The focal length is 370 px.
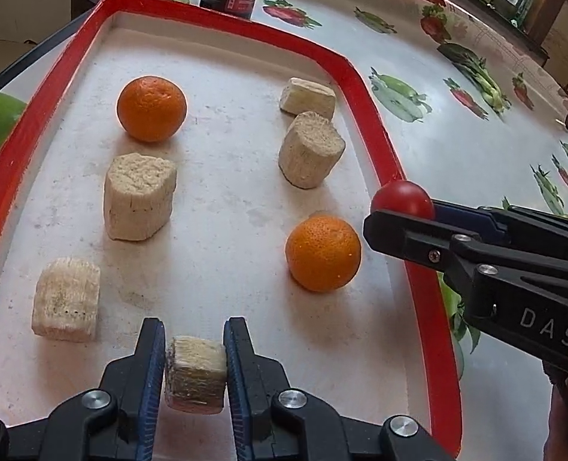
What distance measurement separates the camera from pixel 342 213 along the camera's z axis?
0.215 metres

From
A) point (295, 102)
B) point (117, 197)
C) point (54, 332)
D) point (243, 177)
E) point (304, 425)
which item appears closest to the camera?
point (304, 425)

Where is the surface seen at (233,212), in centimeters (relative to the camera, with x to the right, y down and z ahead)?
(-2.5, -0.9, 18.2)

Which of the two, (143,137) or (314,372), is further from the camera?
(143,137)

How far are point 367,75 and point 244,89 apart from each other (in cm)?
17.9

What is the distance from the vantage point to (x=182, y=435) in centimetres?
11.7

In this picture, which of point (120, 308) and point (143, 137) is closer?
point (120, 308)

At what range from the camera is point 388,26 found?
0.543 meters

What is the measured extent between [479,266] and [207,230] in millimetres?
118

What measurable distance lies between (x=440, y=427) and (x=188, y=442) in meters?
0.112

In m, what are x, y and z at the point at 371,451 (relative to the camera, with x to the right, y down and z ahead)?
(0.023, 0.049, 0.072)

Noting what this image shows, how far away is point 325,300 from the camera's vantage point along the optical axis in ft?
0.574

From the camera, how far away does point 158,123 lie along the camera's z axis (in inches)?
6.70

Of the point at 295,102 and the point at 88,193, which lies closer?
the point at 88,193

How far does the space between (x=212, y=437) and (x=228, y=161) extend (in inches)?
5.56

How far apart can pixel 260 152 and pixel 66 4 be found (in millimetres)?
1677

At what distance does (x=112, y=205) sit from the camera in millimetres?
131

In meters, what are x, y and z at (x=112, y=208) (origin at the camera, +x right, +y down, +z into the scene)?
(-0.066, -0.009, 0.132)

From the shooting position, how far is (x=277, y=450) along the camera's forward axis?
0.070 meters

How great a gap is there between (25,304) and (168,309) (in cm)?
5.9

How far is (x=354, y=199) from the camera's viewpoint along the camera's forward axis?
0.228m

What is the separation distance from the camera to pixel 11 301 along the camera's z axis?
113 mm

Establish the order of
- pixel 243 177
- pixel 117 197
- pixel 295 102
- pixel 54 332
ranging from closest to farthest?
1. pixel 54 332
2. pixel 117 197
3. pixel 243 177
4. pixel 295 102
